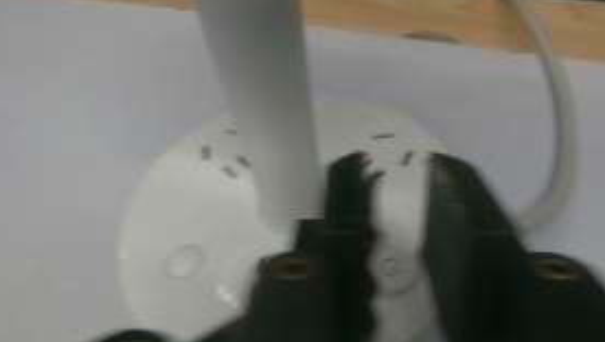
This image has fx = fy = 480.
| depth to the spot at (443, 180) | 9.4cm |
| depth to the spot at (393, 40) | 26.4cm |
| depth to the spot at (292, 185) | 13.9cm |
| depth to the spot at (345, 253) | 7.9cm |
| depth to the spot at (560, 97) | 21.3cm |
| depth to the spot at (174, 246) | 15.5cm |
